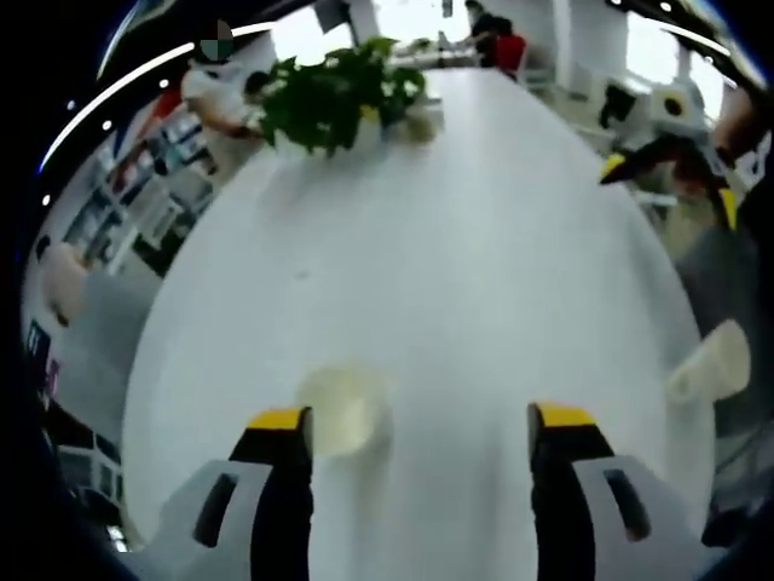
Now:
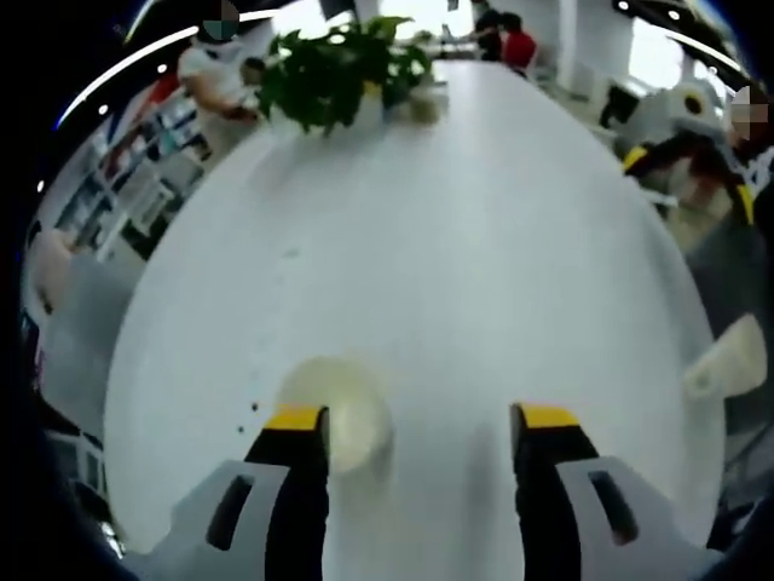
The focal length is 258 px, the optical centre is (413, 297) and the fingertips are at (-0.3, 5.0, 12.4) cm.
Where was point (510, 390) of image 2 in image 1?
[510, 391]
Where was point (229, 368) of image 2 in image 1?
[244, 377]
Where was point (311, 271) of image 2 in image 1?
[319, 286]
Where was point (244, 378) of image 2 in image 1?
[258, 384]
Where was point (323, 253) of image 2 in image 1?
[330, 271]
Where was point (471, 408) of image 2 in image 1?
[471, 411]
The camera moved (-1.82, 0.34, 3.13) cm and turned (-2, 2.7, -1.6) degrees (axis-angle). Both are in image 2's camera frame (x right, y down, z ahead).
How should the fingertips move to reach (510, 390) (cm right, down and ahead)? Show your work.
In image 1: (510, 391)
Lens distortion: too large to triangulate
Estimated depth ~ 20.1 cm
Right of the camera ~ 8.4 cm
Down from the camera ~ 8.0 cm
Offset = (right, down, depth) - fingertips = (8.4, 8.0, 20.1) - (-0.3, 5.0, 12.4) = (8.7, 3.0, 7.7) cm
If I closed now, would that point be between the fingertips? no
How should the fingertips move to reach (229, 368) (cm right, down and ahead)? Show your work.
In image 1: (244, 377)
Lens distortion: too large to triangulate
Estimated depth ~ 24.1 cm
Right of the camera ~ -22.1 cm
Down from the camera ~ 8.4 cm
Offset = (right, down, depth) - fingertips = (-22.1, 8.4, 24.1) - (-0.3, 5.0, 12.4) = (-21.8, 3.4, 11.7) cm
If I closed now, would that point be between the fingertips? no
